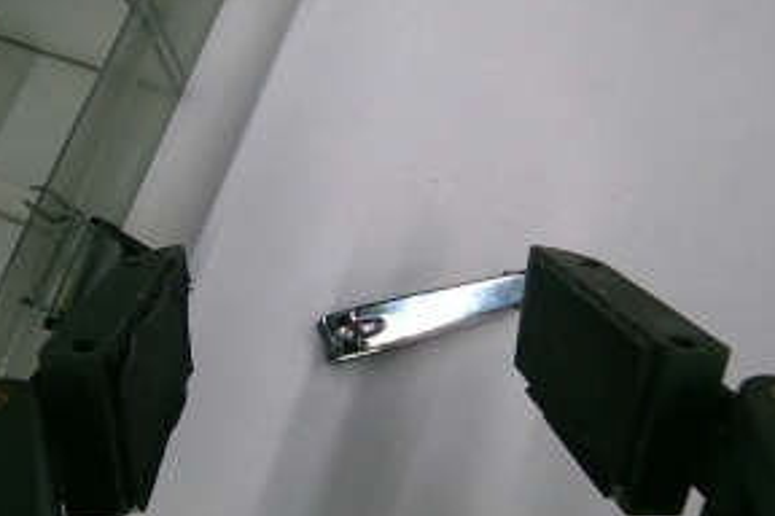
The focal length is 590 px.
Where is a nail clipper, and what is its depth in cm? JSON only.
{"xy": [418, 315], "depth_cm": 14.4}
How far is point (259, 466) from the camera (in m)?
0.143
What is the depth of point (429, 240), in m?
0.153
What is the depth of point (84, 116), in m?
0.117
